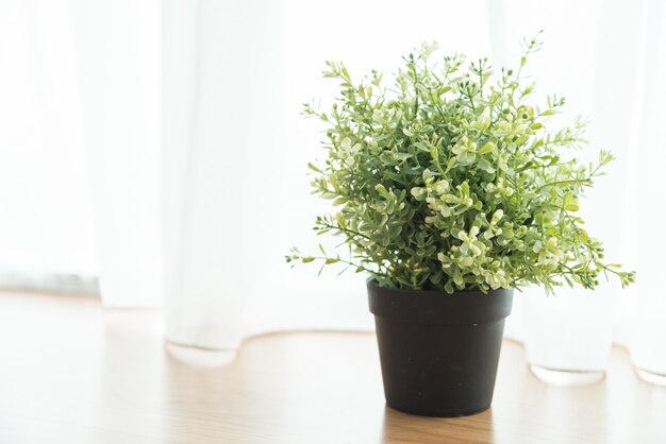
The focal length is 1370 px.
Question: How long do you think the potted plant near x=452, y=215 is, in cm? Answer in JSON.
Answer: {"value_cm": 24.4}

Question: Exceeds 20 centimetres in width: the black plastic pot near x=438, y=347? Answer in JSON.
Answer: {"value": false}

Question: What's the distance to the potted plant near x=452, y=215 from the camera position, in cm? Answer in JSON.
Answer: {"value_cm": 87.0}

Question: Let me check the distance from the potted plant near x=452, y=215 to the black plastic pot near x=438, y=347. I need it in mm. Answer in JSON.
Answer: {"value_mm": 94}

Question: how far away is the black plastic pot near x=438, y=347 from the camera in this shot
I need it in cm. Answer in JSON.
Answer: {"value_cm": 90.4}

